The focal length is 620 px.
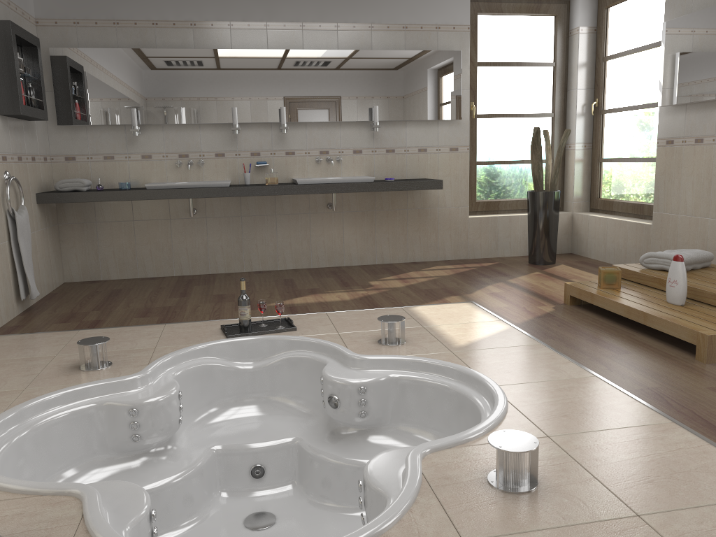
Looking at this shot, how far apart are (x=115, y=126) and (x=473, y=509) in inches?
179

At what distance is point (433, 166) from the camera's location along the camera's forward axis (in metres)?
5.73

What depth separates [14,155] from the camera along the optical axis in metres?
4.27

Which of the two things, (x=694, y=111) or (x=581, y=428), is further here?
(x=694, y=111)

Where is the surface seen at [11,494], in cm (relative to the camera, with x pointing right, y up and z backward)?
(-105, -68, -187)

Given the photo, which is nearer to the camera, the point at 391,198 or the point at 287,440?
the point at 287,440

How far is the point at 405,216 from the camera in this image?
18.9 ft

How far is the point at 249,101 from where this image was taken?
17.2 feet

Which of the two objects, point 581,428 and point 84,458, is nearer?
point 581,428

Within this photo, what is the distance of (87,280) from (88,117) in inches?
53.9

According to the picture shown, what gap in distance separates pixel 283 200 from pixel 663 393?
372cm

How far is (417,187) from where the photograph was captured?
5225 mm

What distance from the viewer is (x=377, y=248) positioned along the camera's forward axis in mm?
5760

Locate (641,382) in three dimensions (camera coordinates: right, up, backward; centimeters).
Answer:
(121, -49, -265)

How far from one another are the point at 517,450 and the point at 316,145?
13.5ft

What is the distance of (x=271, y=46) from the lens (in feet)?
17.3

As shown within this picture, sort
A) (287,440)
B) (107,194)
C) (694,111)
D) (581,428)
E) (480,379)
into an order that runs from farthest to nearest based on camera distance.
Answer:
1. (107,194)
2. (694,111)
3. (287,440)
4. (480,379)
5. (581,428)

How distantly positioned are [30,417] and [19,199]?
232 centimetres

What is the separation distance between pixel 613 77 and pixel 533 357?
12.1 feet

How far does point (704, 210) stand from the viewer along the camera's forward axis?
4.36 m

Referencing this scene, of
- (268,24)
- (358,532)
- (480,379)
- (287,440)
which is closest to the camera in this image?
(358,532)

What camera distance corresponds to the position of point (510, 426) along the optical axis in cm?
226

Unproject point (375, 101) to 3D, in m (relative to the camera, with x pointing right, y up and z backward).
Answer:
(0.16, 1.47, -5.45)
